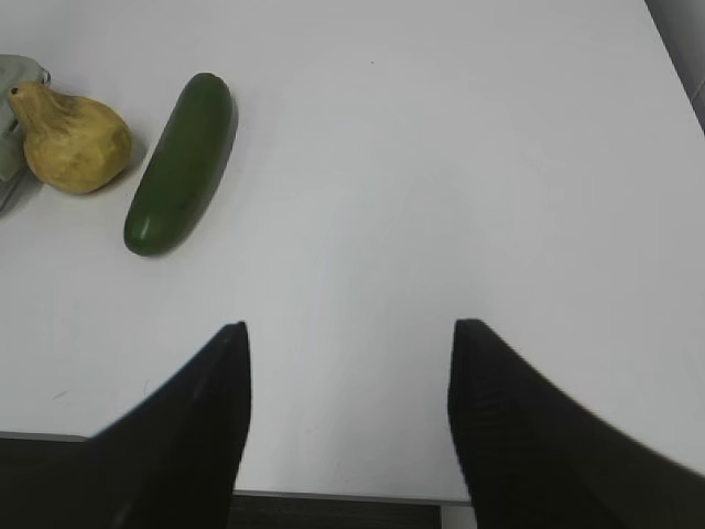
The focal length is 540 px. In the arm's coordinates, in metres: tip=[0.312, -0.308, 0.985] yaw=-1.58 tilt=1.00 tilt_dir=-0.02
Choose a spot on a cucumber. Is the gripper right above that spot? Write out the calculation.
Cucumber: pixel (180, 182)
Where the gripper would land: (338, 504)
Error right in the image: about -0.116 m
Error up in the image: about 0.212 m
Image right, in the arm's axes = (cos(yaw), sin(yaw)) = (cos(-1.58), sin(-1.58)) = (-0.009, -1.000)
Image up, in the arm's axes = (-sin(yaw), cos(yaw)) = (1.000, -0.009)
Move = error right * image right + error up * image up = -0.116 * (-0.009, -1.000) + 0.212 * (1.000, -0.009) = (0.213, 0.114) m
Goal = tip + move = (0.312, -0.308) + (0.213, 0.114) = (0.525, -0.194) m
Length of the move = sqrt(0.213^2 + 0.114^2) = 0.242 m
Lined up (within 0.02 m)? 0.242 >= 0.02, so no
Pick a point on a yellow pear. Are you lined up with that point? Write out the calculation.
Yellow pear: pixel (77, 142)
Where the gripper would land: (338, 504)
Error right in the image: about -0.189 m
Error up in the image: about 0.236 m
Image right, in the arm's axes = (cos(yaw), sin(yaw)) = (cos(-1.58), sin(-1.58)) = (-0.009, -1.000)
Image up, in the arm's axes = (-sin(yaw), cos(yaw)) = (1.000, -0.009)
Move = error right * image right + error up * image up = -0.189 * (-0.009, -1.000) + 0.236 * (1.000, -0.009) = (0.238, 0.187) m
Goal = tip + move = (0.312, -0.308) + (0.238, 0.187) = (0.550, -0.121) m
Length of the move = sqrt(0.238^2 + 0.187^2) = 0.303 m
Lined up (within 0.02 m)? 0.303 >= 0.02, so no
